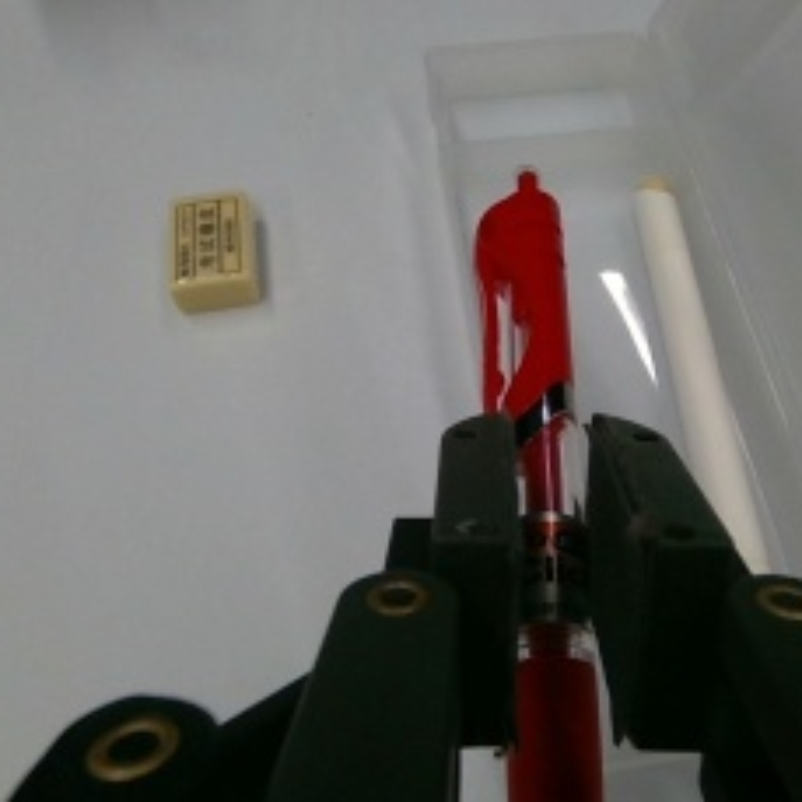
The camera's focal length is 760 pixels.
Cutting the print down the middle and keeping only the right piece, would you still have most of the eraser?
no
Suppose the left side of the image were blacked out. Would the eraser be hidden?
yes
